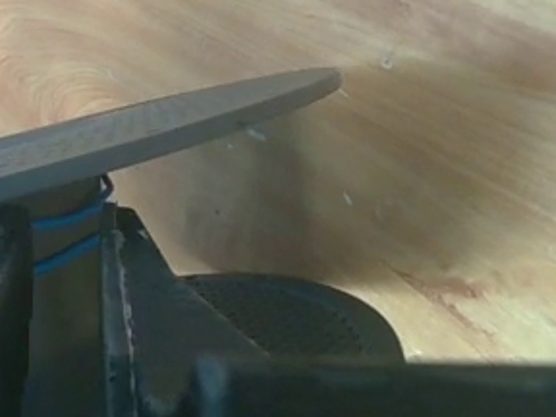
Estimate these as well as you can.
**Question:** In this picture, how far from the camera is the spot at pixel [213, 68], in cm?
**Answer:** around 27.2 cm

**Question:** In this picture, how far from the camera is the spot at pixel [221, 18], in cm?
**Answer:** around 26.5 cm

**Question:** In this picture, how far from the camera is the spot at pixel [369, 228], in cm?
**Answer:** around 24.0 cm

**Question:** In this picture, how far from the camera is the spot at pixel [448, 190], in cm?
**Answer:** around 22.1 cm

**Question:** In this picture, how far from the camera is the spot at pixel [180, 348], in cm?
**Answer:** around 8.3 cm

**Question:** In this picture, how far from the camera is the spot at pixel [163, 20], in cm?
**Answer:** around 28.6 cm

